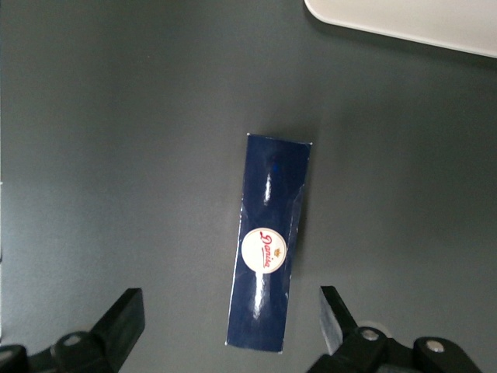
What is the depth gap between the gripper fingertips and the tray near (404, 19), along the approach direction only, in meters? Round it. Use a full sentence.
The fingertips would draw level with the tray near (404, 19) after a forward move of 0.14 m.
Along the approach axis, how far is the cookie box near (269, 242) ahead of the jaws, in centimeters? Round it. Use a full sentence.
In the gripper's forward direction, the gap from the tips to the cookie box near (269, 242) measures 3 cm.
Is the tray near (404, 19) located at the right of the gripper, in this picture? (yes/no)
Yes.
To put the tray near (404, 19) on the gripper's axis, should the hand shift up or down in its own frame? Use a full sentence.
For pointing at the tray near (404, 19), the required vertical shift in gripper coordinates is up.
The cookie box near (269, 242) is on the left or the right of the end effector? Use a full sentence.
Compared with the jaws, the cookie box near (269, 242) is off to the right.
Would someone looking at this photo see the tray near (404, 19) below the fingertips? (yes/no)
No.
